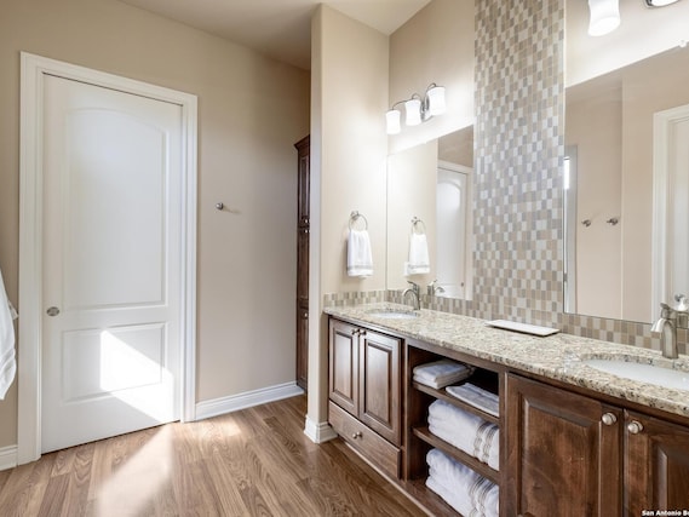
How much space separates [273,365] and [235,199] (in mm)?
1416

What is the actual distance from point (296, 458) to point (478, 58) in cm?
258

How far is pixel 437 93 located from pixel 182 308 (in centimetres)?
229

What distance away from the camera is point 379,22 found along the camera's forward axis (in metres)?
2.50

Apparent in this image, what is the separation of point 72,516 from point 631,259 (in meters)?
2.75

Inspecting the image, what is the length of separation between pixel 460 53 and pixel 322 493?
2.61 meters

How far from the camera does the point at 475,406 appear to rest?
139 centimetres

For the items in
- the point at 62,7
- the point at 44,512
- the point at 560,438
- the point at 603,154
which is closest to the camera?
the point at 560,438

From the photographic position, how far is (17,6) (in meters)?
2.09

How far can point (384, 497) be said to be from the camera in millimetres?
1775

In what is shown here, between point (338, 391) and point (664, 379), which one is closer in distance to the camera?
point (664, 379)

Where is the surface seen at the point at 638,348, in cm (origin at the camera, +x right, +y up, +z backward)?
(115, -35, -131)

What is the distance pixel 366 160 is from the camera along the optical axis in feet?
8.21

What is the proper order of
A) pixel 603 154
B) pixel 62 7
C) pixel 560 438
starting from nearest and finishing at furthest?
1. pixel 560 438
2. pixel 603 154
3. pixel 62 7

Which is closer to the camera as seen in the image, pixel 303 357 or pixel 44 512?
pixel 44 512

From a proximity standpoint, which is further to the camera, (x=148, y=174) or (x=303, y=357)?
(x=303, y=357)

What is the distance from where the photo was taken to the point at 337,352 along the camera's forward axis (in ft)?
7.29

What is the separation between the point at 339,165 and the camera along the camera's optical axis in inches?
93.7

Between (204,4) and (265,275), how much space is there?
1951 mm

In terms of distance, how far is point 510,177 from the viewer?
5.81 ft

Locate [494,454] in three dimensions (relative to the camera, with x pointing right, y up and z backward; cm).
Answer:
(59, -76, -133)

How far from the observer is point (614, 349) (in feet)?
4.27

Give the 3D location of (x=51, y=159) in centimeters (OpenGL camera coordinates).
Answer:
(-177, 60, -218)
